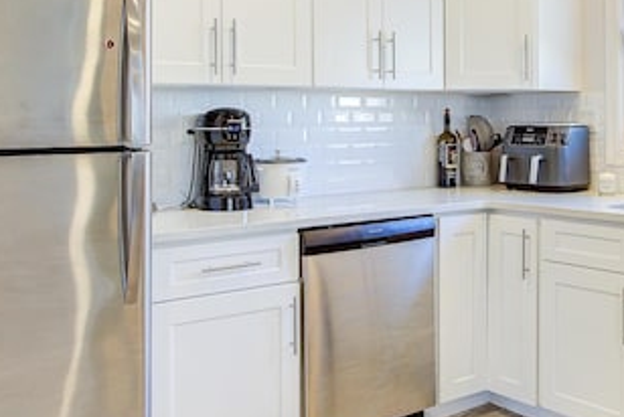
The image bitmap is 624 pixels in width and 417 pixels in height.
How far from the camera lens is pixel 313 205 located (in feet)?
10.8

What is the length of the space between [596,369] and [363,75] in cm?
147

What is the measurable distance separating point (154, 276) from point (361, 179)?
137 cm

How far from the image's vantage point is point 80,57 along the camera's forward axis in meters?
2.30

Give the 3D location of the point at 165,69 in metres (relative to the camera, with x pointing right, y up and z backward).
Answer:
(-0.50, 0.48, -2.94)

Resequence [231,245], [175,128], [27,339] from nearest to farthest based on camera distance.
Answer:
[27,339], [231,245], [175,128]

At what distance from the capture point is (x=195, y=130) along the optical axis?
3.27 m

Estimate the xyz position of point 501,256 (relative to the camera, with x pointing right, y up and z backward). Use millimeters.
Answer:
(777, -198, -3374)

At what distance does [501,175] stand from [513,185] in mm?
108

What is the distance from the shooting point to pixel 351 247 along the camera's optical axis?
3041 mm

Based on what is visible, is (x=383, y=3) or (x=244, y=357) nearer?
(x=244, y=357)

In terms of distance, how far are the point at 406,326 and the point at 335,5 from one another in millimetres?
1297

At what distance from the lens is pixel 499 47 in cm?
359

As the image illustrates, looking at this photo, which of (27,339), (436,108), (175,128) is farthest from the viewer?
(436,108)

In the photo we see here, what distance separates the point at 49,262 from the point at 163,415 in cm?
68

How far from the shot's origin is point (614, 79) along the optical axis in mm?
3593

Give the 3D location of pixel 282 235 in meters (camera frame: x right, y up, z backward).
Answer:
(-0.09, -0.09, -2.90)

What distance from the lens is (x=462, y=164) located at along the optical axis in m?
4.03

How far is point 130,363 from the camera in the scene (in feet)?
8.17

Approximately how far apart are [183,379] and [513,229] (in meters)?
1.40

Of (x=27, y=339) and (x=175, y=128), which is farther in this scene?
(x=175, y=128)

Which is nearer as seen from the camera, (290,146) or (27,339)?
(27,339)

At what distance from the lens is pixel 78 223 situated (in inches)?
92.6
